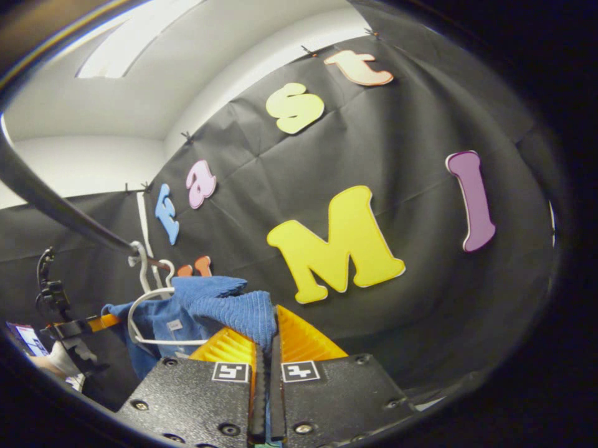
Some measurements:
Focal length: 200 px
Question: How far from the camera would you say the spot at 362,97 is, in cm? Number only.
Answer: 52.0

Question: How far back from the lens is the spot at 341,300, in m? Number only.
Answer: 0.546

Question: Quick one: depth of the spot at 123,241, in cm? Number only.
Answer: 17.5

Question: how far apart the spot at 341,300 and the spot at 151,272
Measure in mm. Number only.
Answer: 1059

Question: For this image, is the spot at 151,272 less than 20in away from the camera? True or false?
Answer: false

